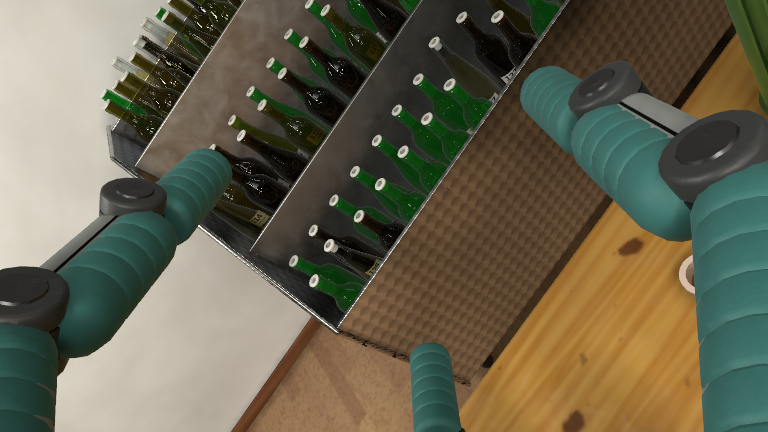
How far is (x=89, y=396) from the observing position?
175.5 cm

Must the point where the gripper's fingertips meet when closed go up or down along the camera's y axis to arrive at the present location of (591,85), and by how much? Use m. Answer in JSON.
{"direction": "up", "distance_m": 0.032}

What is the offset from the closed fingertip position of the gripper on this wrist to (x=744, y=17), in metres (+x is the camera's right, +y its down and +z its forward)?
(0.273, -0.155, 0.222)

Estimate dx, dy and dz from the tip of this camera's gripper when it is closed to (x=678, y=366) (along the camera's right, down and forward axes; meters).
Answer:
(0.261, 0.132, 0.289)

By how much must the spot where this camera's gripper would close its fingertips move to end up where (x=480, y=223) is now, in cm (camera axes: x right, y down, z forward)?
(22.0, 1.4, 100.9)

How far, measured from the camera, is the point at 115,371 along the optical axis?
1764mm

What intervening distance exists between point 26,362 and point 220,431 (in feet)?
7.443

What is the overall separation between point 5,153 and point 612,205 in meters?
1.513

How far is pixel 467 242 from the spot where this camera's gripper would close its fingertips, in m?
1.033

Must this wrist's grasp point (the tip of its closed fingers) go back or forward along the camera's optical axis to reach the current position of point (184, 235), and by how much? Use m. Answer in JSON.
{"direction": "back", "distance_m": 0.034}

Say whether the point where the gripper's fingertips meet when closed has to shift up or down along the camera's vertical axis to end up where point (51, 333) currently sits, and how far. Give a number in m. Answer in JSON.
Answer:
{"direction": "down", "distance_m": 0.017}

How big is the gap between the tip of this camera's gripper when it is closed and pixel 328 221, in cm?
110.6

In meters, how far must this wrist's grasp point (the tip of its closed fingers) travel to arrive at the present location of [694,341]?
0.414

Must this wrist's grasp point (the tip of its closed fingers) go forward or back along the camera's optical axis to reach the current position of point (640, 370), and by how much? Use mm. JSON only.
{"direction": "forward", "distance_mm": 309}

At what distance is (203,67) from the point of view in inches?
47.82

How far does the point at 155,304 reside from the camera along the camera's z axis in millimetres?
1737

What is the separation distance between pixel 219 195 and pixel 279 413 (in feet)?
6.825

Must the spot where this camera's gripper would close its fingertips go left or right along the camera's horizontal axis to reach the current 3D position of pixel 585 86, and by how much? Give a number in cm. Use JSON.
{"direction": "right", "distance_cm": 4.2}

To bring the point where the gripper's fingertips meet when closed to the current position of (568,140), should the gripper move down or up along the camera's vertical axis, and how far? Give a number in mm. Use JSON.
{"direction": "up", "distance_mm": 21}

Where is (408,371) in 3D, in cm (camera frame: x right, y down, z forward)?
(8.1, 51.3, 167.8)
